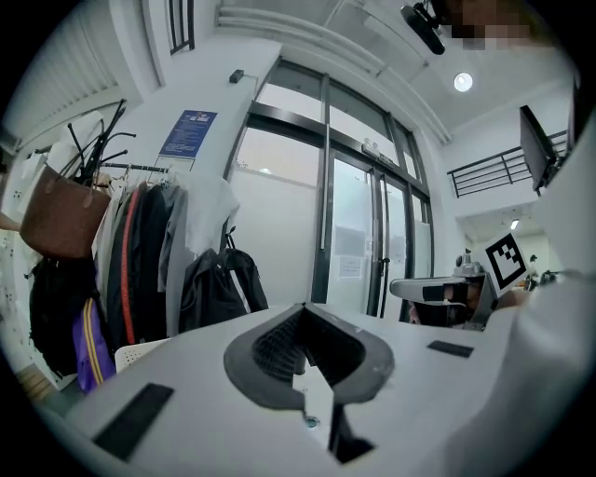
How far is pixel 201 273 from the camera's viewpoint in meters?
0.52

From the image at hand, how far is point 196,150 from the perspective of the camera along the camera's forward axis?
0.72 m

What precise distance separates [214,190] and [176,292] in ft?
1.68

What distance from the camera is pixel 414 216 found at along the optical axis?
6.971 ft

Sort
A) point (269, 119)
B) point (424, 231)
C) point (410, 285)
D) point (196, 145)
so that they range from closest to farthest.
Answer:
1. point (410, 285)
2. point (196, 145)
3. point (269, 119)
4. point (424, 231)

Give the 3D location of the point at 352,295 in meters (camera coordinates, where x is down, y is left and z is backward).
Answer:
(0.665, -0.576, -1.447)

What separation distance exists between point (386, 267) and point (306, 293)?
106.5cm

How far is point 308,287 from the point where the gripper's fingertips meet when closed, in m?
1.26

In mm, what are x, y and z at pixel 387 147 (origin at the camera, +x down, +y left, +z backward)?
(-1623, -1591, -2076)

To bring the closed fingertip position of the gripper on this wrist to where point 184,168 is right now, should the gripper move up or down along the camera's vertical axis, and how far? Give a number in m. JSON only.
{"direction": "up", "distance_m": 0.487}

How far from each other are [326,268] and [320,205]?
620mm

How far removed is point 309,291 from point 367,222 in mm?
1054

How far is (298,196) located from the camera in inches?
53.26

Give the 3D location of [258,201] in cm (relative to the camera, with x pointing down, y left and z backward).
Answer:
(-30.9, 37.7, -120.5)

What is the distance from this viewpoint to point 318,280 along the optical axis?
49.88 inches

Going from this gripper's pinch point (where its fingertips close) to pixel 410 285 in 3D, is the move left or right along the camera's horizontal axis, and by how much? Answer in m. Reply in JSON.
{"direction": "right", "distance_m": 0.139}

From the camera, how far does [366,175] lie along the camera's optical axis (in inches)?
67.41

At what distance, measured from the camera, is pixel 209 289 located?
0.47 metres

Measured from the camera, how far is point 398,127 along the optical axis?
2553 mm

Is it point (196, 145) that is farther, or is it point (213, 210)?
point (196, 145)

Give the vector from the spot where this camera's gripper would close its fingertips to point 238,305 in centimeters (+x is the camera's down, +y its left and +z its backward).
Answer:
(21.6, 24.9, -38.1)

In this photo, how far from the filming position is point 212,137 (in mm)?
769

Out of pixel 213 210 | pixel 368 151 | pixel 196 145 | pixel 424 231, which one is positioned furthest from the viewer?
pixel 424 231

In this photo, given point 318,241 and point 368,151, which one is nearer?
point 318,241

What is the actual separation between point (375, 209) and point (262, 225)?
138.6 cm

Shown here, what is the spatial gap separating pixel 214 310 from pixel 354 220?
59.43 inches
